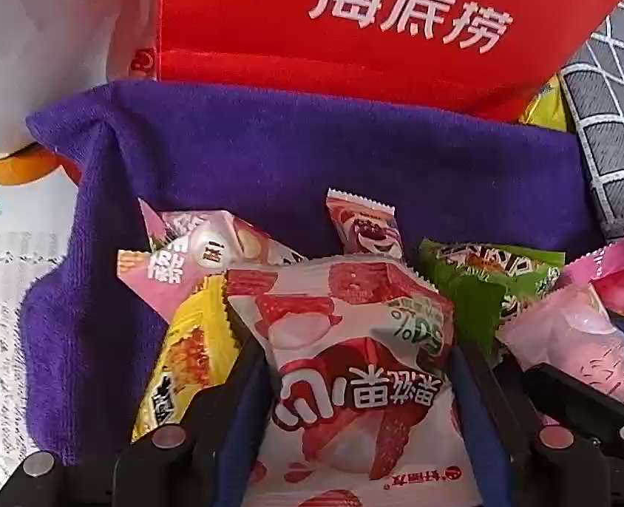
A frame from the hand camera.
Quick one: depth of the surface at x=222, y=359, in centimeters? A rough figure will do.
The range from the camera to the surface at x=222, y=359 is 11 cm.
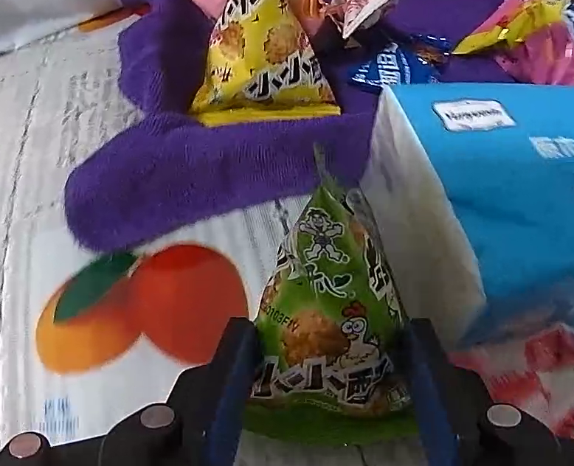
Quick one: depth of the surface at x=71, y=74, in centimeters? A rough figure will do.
The range from the camera to the surface at x=71, y=74 is 24 cm.
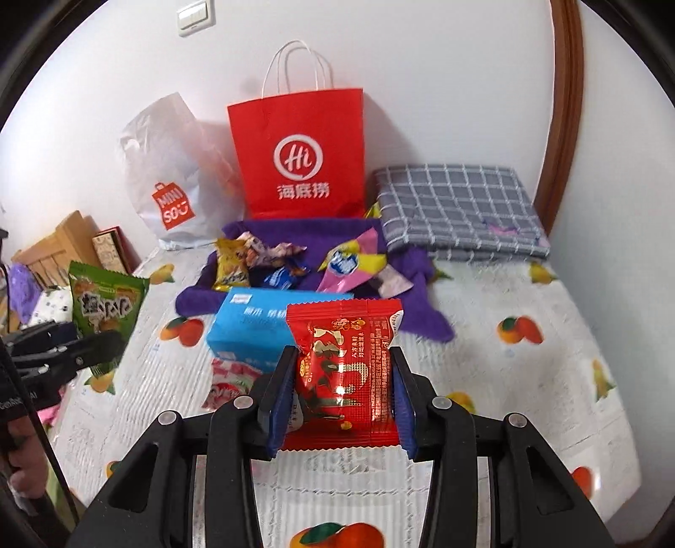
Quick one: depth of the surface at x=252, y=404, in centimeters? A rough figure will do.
The range from the camera to the surface at x=252, y=404 is 7 cm.
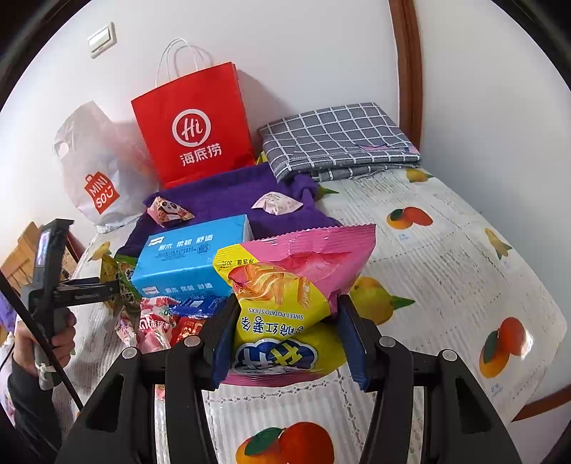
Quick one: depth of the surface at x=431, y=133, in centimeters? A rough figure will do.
The range from the camera to the surface at x=431, y=133 is 47 cm.
